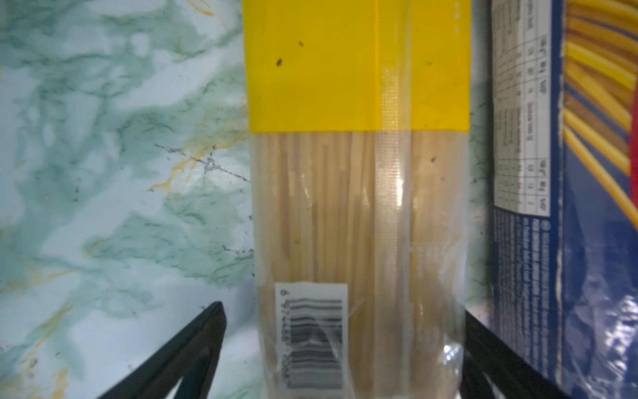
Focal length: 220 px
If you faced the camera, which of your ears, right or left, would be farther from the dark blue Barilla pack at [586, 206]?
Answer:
right
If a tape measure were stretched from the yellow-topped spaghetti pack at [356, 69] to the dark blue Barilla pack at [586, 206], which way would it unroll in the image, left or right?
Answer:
right
